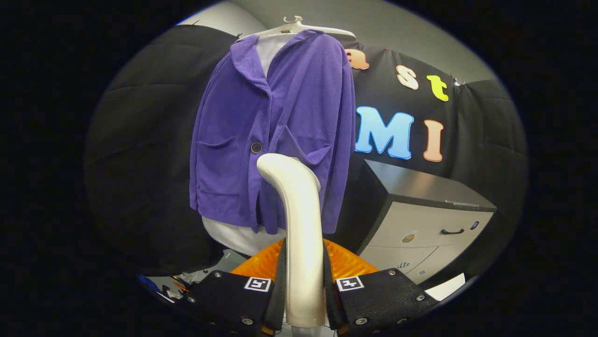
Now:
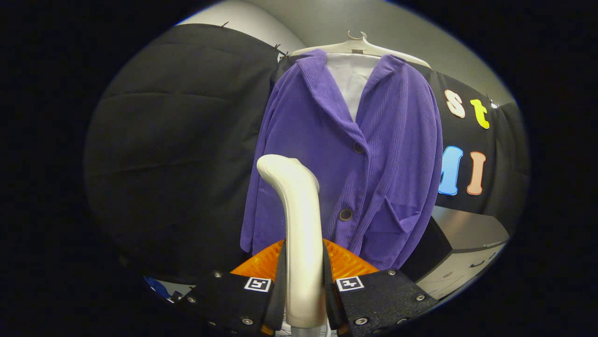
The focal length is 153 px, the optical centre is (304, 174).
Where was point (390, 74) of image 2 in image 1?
[300, 42]
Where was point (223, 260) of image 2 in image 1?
[193, 241]
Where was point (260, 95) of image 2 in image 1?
hidden
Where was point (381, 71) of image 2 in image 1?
[291, 41]
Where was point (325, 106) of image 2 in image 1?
[241, 71]
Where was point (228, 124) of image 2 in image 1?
[186, 106]
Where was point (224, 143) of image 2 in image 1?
[183, 123]
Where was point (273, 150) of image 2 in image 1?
[209, 111]
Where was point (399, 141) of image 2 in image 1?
[298, 85]
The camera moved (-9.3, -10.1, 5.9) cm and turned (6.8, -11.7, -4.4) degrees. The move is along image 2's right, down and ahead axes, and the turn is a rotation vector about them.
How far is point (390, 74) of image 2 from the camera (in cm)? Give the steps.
In image 1: (300, 42)
Lens distortion: too large to triangulate
Estimated depth ≈ 18.9 cm
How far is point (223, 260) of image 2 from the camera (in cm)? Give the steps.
In image 1: (193, 241)
Lens distortion: too large to triangulate
Estimated depth ≈ 75.1 cm
